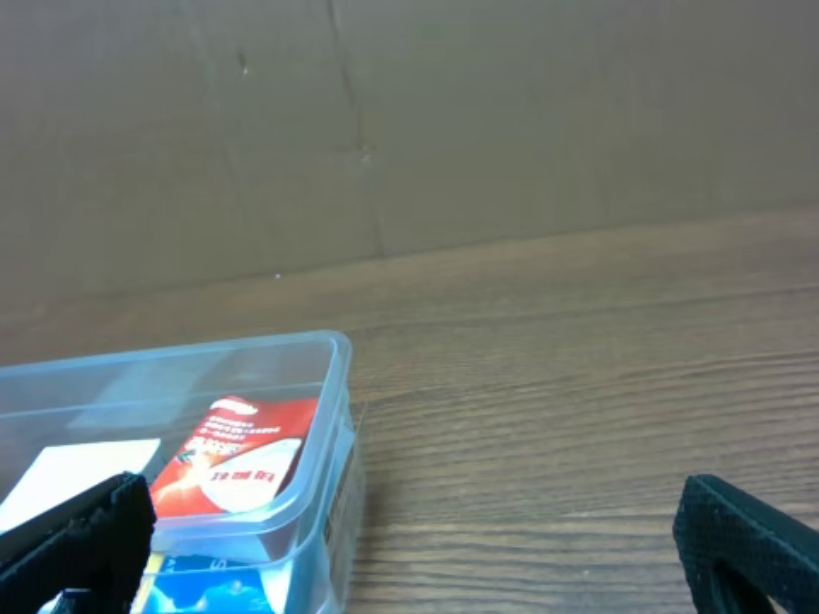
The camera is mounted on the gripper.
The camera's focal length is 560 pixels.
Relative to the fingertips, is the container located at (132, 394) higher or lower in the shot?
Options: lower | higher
higher
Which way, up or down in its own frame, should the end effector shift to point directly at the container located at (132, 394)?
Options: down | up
down
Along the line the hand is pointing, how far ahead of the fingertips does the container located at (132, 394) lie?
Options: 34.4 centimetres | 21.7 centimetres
21.7 centimetres
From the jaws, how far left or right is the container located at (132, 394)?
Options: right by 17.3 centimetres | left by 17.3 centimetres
left by 17.3 centimetres
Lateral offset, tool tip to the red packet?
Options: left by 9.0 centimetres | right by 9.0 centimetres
left by 9.0 centimetres
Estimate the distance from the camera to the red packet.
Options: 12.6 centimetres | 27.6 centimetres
27.6 centimetres
